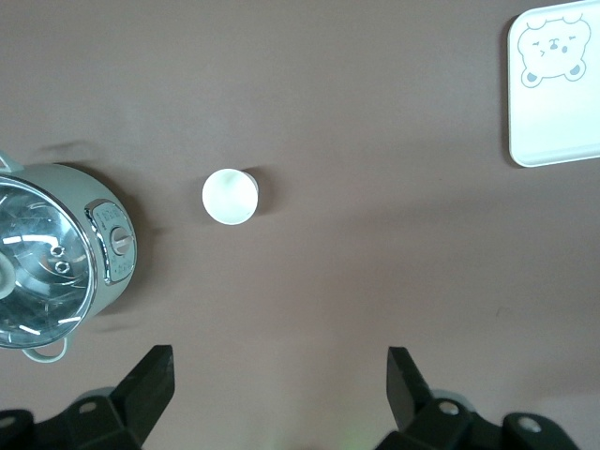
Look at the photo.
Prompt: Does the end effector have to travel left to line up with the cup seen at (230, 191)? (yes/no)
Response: Yes.

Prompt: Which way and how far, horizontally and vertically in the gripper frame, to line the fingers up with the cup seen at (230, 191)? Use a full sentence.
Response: The sideways and vertical offset from the gripper's axis to the cup seen at (230, 191) is 9.2 centimetres left and 8.4 centimetres up.

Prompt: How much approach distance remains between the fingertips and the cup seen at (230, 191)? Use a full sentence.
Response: The remaining forward travel before the fingers are even with the cup seen at (230, 191) is 35.2 centimetres.

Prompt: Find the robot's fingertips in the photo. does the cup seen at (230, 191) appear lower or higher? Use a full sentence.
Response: In the photo, the cup seen at (230, 191) appears higher than the robot's fingertips.

